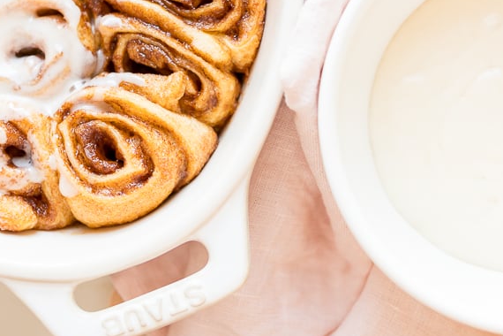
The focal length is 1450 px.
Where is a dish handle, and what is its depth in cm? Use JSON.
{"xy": [157, 301], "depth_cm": 48.2}
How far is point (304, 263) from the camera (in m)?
0.54
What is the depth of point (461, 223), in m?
0.48
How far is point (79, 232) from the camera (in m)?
0.51
